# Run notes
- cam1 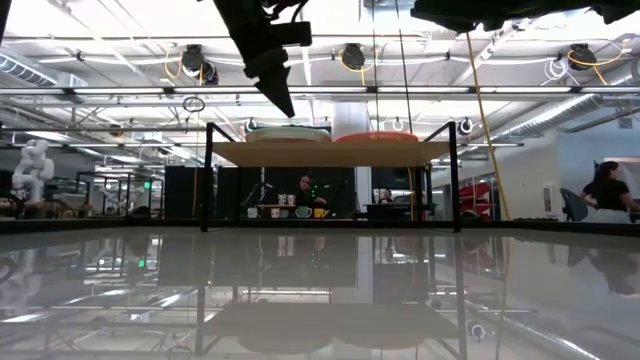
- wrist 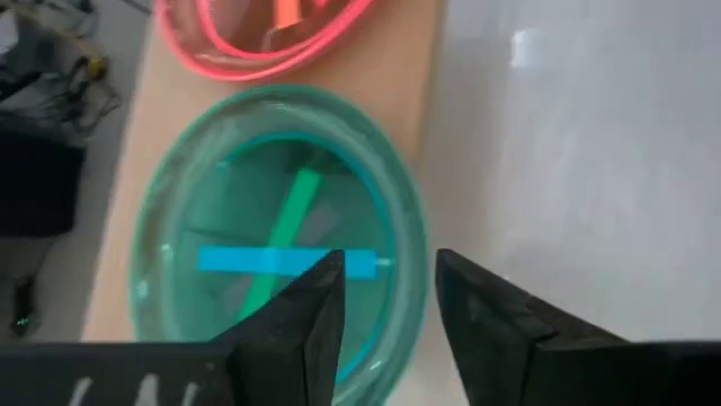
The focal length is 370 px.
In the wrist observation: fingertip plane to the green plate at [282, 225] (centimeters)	6
